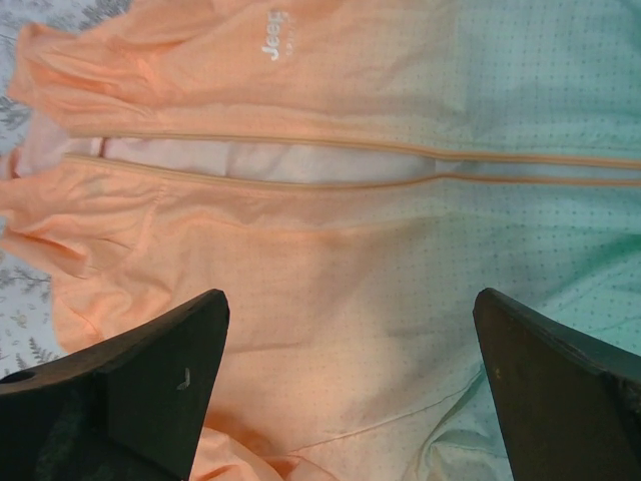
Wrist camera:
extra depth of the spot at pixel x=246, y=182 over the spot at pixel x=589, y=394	27.1 cm.
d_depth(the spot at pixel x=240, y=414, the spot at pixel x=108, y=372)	24.5 cm.
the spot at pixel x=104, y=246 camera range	36.6 cm.
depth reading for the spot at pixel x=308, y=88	34.3 cm.
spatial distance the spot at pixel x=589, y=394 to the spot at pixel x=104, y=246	36.9 cm.
